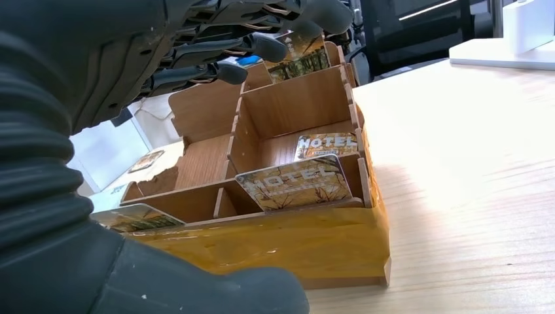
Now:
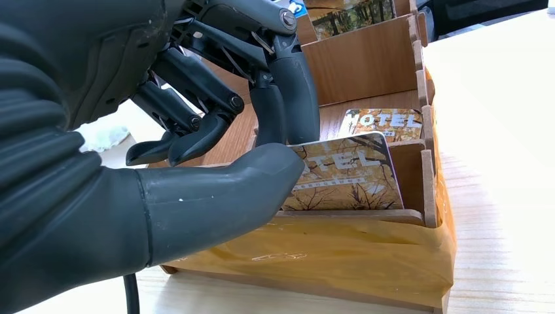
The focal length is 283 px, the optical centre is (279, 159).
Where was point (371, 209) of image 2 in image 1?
[329, 201]
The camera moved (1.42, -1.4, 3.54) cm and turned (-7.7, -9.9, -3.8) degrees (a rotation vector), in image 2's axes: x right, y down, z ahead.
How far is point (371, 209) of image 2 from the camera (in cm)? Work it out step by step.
Same point in image 1: (329, 201)
Lens distortion: small
Without the rotation = (329, 201) rotated by (7.7, 9.9, 3.8) degrees = (379, 169)
Disparity in y = 169 − 209 = -40 px
Pixels from centre = 169 − 159 = 10 px
Depth = (focal length × move down − pixels from centre × move ahead) ÷ disparity = (283 × (-1.4) − 10 × 3.54) ÷ (-40) = (-396.2 − 35.4) ÷ (-40) = -431.6 ÷ (-40) = 10.8 cm
